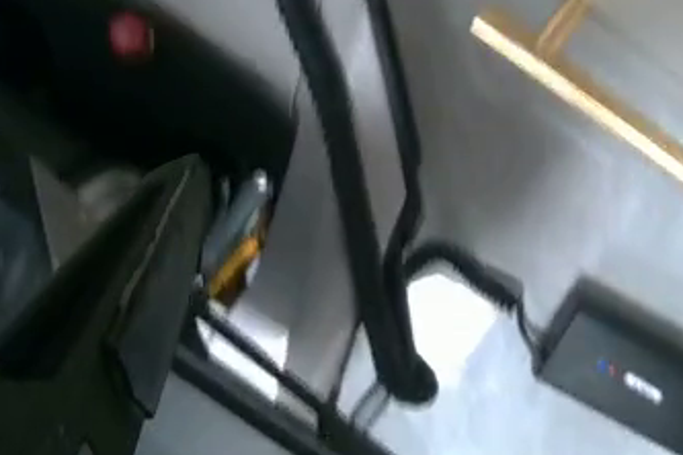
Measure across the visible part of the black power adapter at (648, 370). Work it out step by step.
Real span ≈ 12.7 cm
Edge pixels: (620, 423), (673, 324)
Apparent span = √((673 − 620)² + (423 − 324)²) = 112 px
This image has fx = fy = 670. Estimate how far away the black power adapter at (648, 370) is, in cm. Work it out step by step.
Distance from the camera = focal length × real span ÷ apparent span = 670 × 12.7 ÷ 112 = 76.0 cm
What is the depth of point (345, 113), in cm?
48.2
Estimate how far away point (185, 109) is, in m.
0.508
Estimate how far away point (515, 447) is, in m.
0.824
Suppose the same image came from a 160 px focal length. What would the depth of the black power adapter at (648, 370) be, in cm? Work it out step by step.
Distance from the camera = focal length × real span ÷ apparent span = 160 × 12.7 ÷ 112 = 18.1 cm
